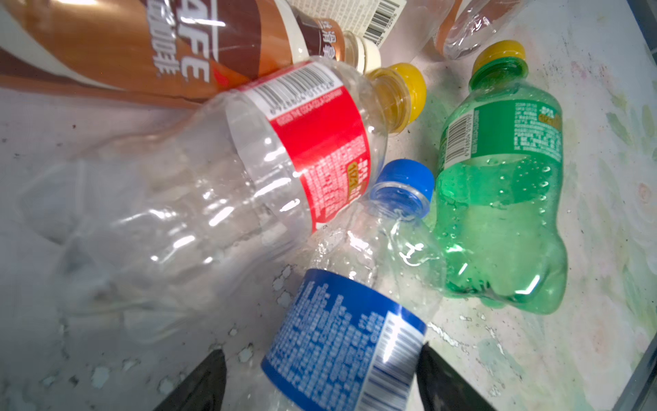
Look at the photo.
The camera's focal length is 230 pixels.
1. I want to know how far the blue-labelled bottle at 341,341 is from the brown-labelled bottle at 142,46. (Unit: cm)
11.2
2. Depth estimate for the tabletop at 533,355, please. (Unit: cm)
17.8
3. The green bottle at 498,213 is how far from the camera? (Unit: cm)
11.5
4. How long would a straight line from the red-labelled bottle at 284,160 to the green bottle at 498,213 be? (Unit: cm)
10.9
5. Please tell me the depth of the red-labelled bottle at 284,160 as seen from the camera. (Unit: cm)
7.8
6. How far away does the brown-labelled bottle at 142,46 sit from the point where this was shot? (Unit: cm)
7.7
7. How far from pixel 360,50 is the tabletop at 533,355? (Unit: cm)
23.8
